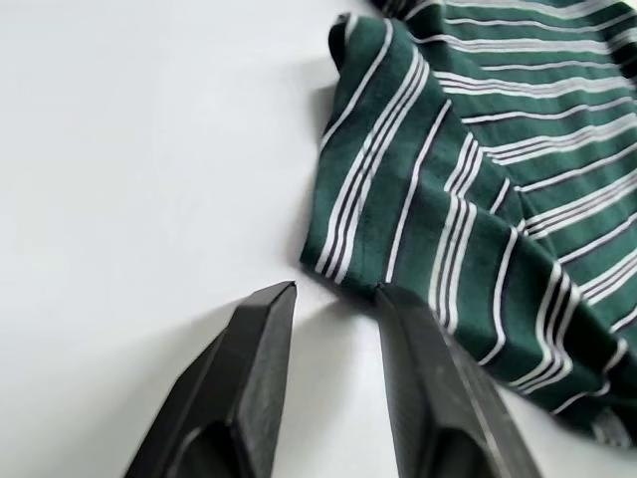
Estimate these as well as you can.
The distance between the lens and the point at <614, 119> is 205 mm.
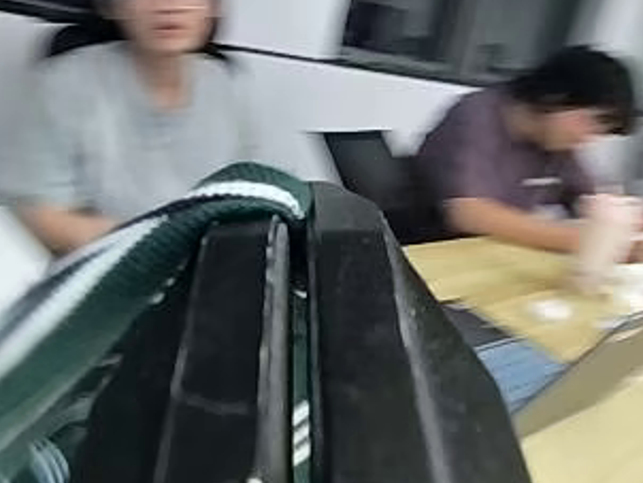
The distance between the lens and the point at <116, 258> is 84 mm.
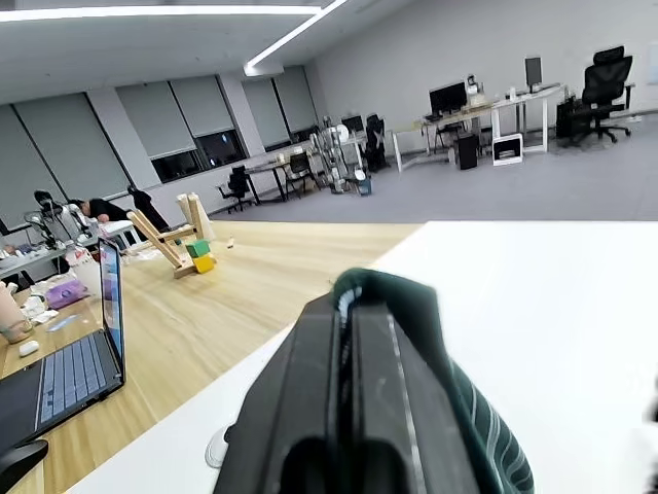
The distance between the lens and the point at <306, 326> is 77 mm.
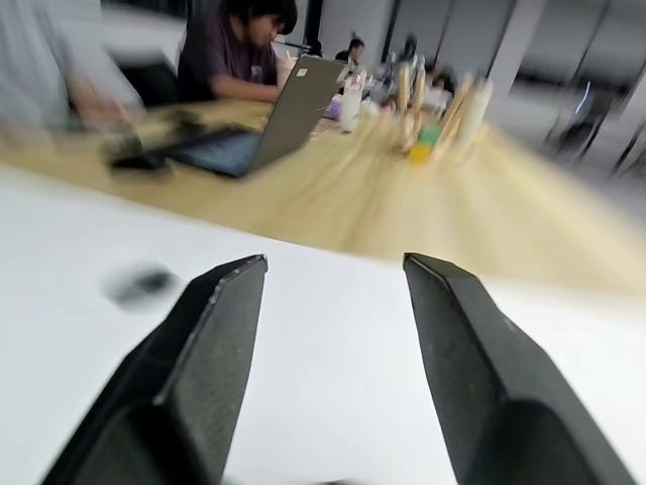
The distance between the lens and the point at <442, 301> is 71 mm.
